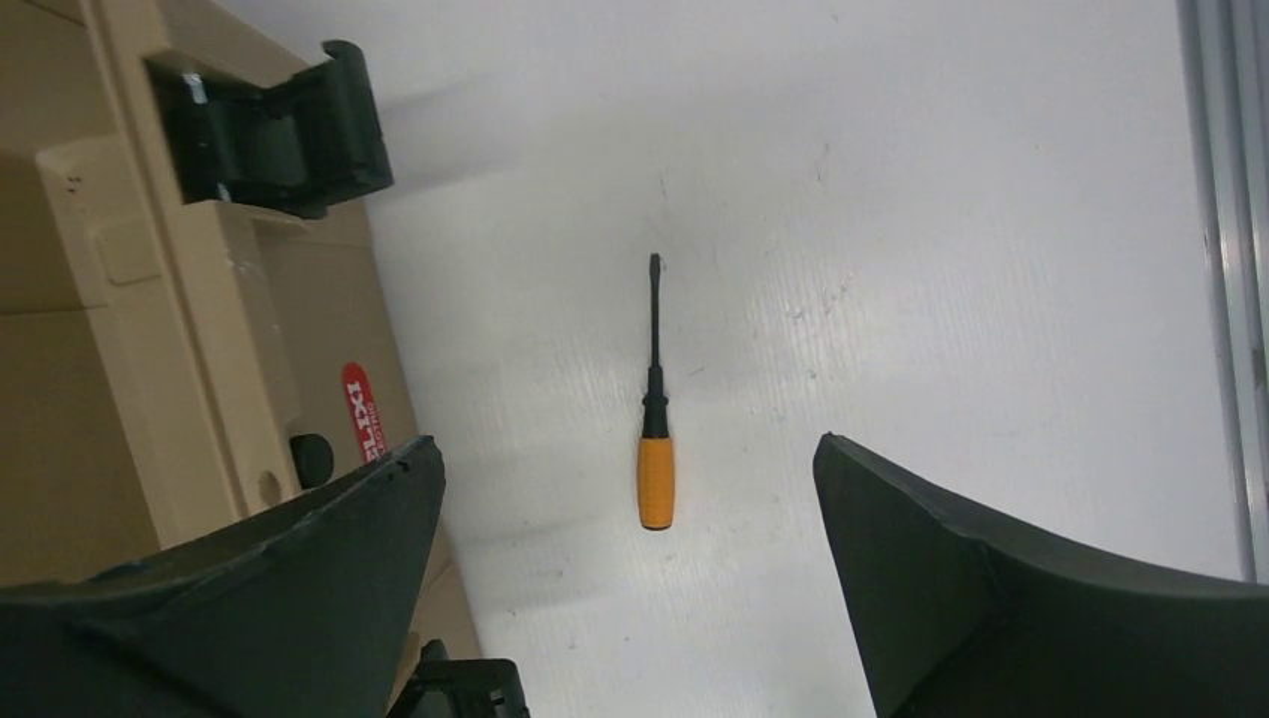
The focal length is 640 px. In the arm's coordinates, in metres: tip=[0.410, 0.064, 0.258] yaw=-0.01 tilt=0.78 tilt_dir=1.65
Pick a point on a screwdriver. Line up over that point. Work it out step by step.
Screwdriver: pixel (654, 445)
Spot straight below the gripper: (673, 351)
Offset right in the image ≈ -0.010 m
Offset up in the image ≈ -0.053 m
Image right, in the arm's axes = (cos(yaw), sin(yaw)) = (cos(-0.01), sin(-0.01)) = (1.000, -0.010)
Image up, in the arm's axes = (-sin(yaw), cos(yaw)) = (0.010, 1.000)
Move = offset right × image right + offset up × image up = -0.010 × (1.000, -0.010) + (-0.053) × (0.010, 1.000) = (-0.011, -0.053) m
Goal = tip + move = (0.410, 0.064) + (-0.011, -0.053) = (0.399, 0.011) m
Distance to move = √((-0.011)² + (-0.053)²) = 0.054 m
Lined up before moving (within 0.02 m)? 0.054 ≥ 0.02, so no
